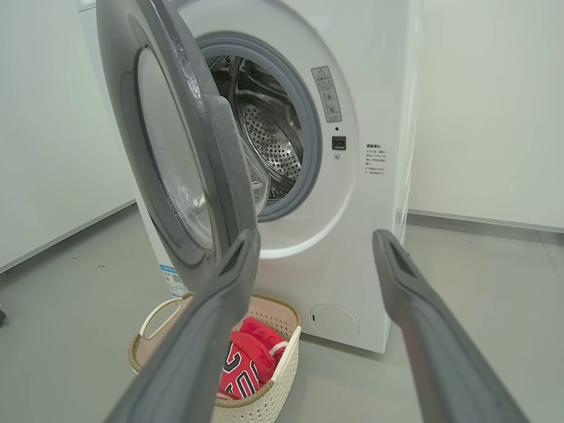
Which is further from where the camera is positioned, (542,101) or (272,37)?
(542,101)

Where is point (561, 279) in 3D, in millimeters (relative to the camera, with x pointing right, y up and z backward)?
(762, -188, -716)

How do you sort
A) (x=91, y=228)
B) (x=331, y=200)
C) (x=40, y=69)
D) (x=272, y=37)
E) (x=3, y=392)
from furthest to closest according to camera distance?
(x=91, y=228)
(x=40, y=69)
(x=3, y=392)
(x=331, y=200)
(x=272, y=37)

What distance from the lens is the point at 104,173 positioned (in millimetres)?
1274

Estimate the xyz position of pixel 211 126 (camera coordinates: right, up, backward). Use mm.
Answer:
(-53, 63, -218)

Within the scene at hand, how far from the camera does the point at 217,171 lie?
0.23 metres

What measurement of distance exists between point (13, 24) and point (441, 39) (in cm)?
129.9

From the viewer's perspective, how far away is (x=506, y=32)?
2.156ft

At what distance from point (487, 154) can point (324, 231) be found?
660 millimetres

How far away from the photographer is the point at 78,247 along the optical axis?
1.19m

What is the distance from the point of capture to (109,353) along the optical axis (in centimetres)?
69.3

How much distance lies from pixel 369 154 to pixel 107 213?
129.2 cm

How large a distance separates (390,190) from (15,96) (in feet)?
3.99

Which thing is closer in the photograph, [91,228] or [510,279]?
[510,279]

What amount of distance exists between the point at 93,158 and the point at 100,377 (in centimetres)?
90.9

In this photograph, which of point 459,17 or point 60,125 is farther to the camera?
point 60,125

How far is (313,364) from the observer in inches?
23.33

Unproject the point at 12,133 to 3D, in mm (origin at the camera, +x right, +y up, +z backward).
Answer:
(-887, 258, -971)

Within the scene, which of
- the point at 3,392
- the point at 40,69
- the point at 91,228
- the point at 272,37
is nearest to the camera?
the point at 272,37

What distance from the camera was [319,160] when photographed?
452 millimetres

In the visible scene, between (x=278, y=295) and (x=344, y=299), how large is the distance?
0.477 ft

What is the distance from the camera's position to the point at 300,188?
0.48m

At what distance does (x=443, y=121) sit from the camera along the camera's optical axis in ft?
2.73
